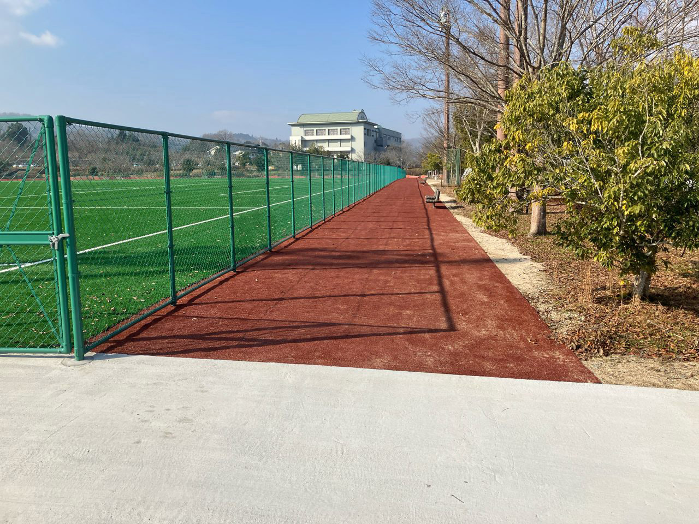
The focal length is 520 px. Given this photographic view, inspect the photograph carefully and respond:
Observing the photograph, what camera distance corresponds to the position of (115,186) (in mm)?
9102

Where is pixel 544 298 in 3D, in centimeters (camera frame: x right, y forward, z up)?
(282, 757, -53)

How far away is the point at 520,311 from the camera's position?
693 cm

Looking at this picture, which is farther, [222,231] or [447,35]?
[222,231]

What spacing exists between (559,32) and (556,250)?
479cm

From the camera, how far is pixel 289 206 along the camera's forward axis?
2167 cm

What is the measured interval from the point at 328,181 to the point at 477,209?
3014 cm

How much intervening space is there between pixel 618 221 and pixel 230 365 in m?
4.42

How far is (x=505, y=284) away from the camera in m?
8.51

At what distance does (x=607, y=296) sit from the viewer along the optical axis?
7.27 meters

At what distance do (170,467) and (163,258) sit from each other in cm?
748

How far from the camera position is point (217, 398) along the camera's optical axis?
13.7 ft

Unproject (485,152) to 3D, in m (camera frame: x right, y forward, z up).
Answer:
(1.79, 6.87, 1.44)

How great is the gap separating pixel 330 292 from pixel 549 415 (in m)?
4.29

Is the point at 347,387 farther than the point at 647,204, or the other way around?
the point at 647,204

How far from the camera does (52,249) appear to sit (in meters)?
4.74

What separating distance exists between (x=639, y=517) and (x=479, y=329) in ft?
11.1

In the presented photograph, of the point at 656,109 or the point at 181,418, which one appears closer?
the point at 181,418

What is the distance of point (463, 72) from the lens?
1177 cm

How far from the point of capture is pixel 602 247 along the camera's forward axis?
5914 millimetres

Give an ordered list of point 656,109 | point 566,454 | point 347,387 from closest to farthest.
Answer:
point 566,454, point 347,387, point 656,109

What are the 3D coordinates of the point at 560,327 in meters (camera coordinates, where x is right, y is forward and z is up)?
(2.49, 6.18, -0.78)

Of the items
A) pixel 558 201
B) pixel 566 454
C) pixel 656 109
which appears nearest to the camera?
pixel 566 454
